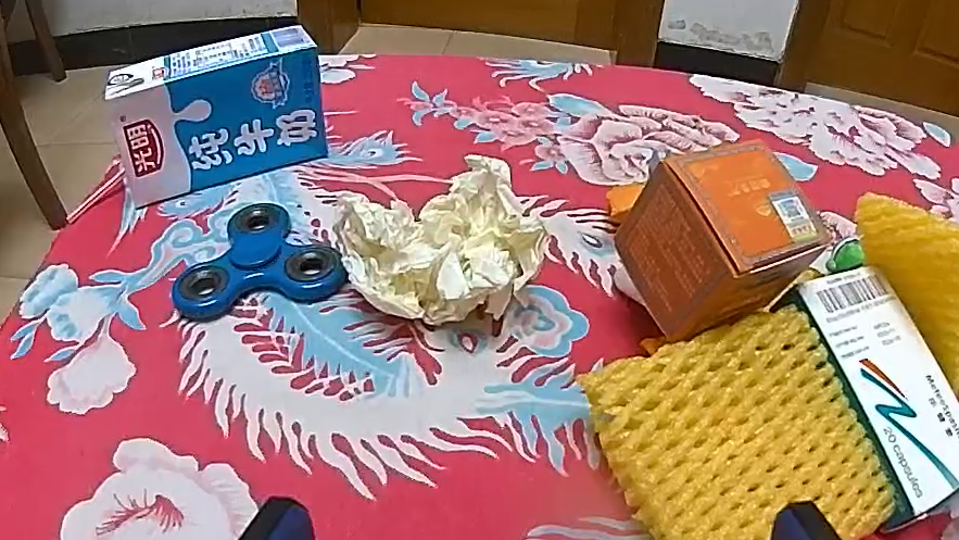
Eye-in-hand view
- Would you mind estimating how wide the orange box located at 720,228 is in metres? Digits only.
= 0.064
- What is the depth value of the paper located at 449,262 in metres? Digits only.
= 0.225
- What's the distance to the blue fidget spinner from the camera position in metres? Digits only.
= 0.253
